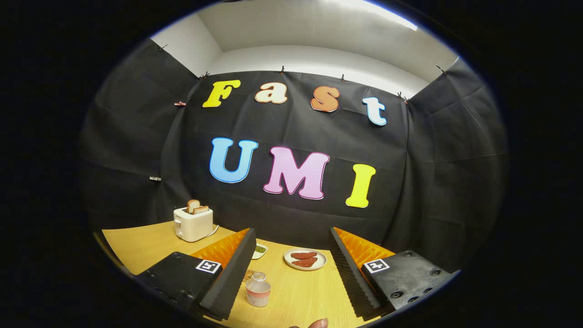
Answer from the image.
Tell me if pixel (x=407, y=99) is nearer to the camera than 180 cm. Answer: yes
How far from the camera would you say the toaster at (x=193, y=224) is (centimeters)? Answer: 50.7 cm
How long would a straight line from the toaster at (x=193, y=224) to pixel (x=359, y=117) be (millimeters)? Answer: 1150 mm
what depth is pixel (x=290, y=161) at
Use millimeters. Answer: 830 mm
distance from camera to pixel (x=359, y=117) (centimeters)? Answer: 85.7 cm
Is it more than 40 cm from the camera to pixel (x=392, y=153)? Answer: yes
